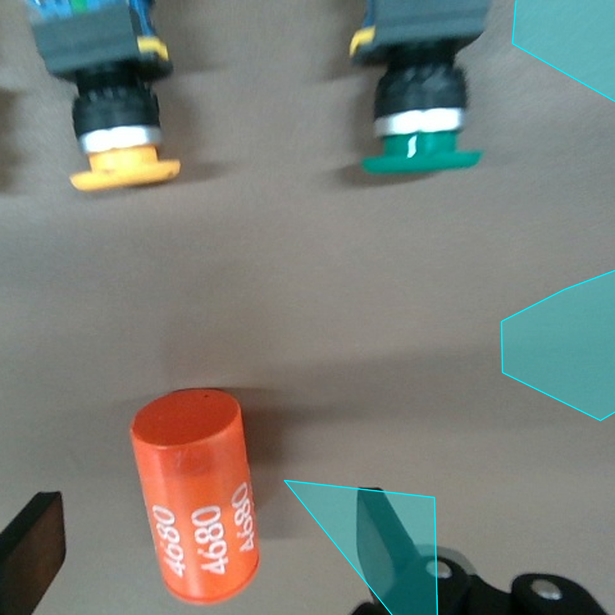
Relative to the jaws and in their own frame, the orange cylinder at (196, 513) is 0.9 centimeters to the left, 2.0 centimeters down and 3.1 centimeters forward.
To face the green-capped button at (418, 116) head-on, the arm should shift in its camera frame up.
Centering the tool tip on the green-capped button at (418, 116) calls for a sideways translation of 6.5 centimeters to the right.
